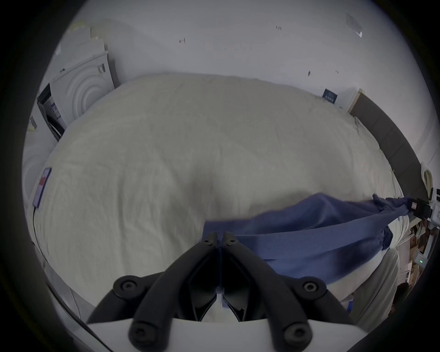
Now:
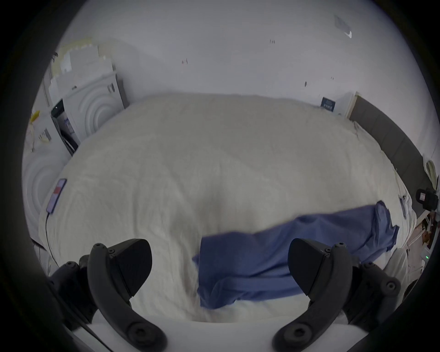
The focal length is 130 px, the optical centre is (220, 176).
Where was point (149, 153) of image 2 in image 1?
[138, 134]
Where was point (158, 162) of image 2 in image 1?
[148, 144]
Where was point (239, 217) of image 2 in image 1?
[241, 210]
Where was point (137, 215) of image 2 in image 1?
[123, 208]
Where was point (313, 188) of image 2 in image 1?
[317, 181]
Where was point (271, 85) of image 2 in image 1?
[273, 70]
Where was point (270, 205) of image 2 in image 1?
[275, 197]
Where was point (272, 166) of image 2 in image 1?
[276, 153]
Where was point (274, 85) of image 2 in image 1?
[276, 71]
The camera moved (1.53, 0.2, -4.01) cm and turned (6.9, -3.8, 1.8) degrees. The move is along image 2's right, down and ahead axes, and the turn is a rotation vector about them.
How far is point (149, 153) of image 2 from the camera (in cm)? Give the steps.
Same point in image 1: (138, 134)
Lens distortion: too large to triangulate
Depth ≈ 35.7 cm
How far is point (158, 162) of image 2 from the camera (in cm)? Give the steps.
Same point in image 1: (148, 144)
Lens distortion: too large to triangulate
Depth ≈ 33.3 cm
